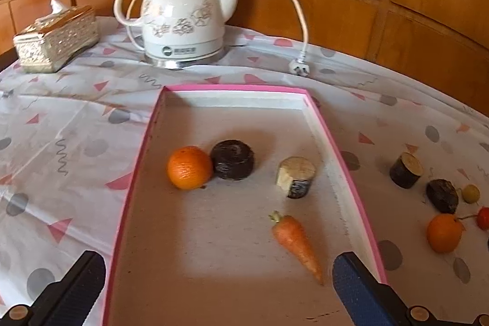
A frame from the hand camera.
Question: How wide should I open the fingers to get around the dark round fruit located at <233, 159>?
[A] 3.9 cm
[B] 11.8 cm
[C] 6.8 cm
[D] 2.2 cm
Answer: A

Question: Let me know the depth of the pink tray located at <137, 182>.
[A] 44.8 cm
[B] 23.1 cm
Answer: B

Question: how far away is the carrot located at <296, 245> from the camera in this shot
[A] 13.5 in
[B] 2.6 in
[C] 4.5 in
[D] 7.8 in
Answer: D

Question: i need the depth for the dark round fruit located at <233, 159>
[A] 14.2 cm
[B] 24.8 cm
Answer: B

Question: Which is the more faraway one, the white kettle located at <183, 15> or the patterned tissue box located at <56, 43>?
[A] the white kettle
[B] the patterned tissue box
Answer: B

